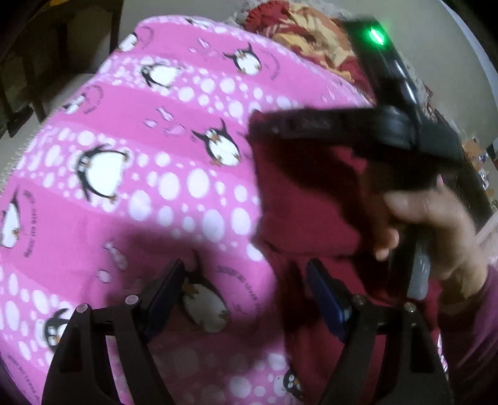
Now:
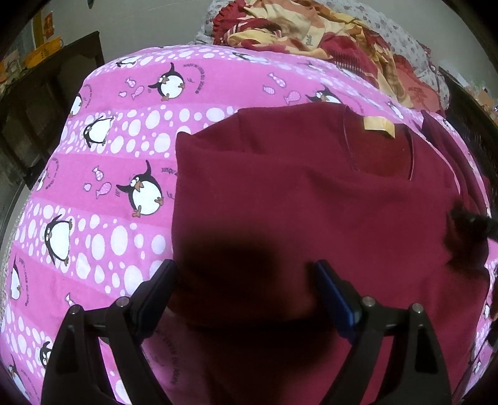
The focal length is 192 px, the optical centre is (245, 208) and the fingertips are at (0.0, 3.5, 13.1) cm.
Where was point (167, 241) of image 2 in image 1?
[249, 193]
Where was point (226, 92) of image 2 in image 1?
[294, 88]
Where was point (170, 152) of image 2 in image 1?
[243, 120]
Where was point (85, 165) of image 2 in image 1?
[145, 102]
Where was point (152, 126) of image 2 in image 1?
[226, 91]
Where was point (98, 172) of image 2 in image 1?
[165, 112]
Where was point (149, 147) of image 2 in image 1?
[223, 108]
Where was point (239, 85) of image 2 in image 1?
[305, 87]
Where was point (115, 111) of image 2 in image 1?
[184, 63]
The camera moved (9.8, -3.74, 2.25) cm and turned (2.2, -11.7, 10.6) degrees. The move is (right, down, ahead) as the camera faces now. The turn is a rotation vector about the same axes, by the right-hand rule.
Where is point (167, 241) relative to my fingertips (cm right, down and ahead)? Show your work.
Match in image 1: (249, 193)
Lens distortion: small
With the camera's turn undone = (249, 193) rotated by (-2.2, 11.7, -10.6) degrees = (286, 196)
Parallax in x = 286 - 167 = 119 px
Pixels from centre = 286 - 245 = 41 px
Depth = (focal length × move right - pixels from centre × move ahead) / parallax = (192 × 9.8 - 41 × 2.25) / 119 = (1881.6 - 92.25) / 119 = 1789.35 / 119 = 15.0 cm
Right of the camera ≈ -6.6 cm
Down from the camera ≈ 2.8 cm
From the fingertips = (right, down, depth) - fingertips = (-6.6, 2.8, 15.0) - (0.0, 3.5, 13.1) = (-6.6, -0.7, 1.9) cm
Between the fingers? no
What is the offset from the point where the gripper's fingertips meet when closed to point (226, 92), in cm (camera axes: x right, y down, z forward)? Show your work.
Match in image 1: (294, 88)
Lens distortion: too large to triangulate
Depth ≈ 18.0 cm
Right of the camera ≈ -2.1 cm
Down from the camera ≈ -12.6 cm
From the fingertips = (right, down, depth) - fingertips = (-2.1, -12.6, 18.0) - (0.0, 3.5, 13.1) = (-2.1, -16.1, 4.9) cm
Between the fingers? no
